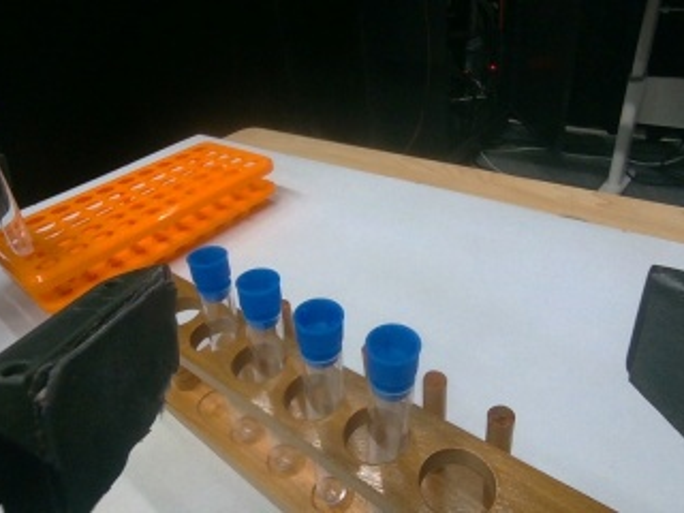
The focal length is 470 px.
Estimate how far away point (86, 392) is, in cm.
6.3
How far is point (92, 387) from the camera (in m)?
0.064
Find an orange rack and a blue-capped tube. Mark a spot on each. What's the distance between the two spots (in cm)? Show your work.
Orange rack: at (133, 223), depth ≈ 39.6 cm
Blue-capped tube: at (394, 343), depth ≈ 14.1 cm
Difference across the image ≈ 20.8 cm
Depth difference = 39.6 − 14.1 = 25.5 cm
Distance = √(difference across the image² + depth difference²) = √(20.8² + 25.5²) = 32.9 cm
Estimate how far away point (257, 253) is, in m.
0.418
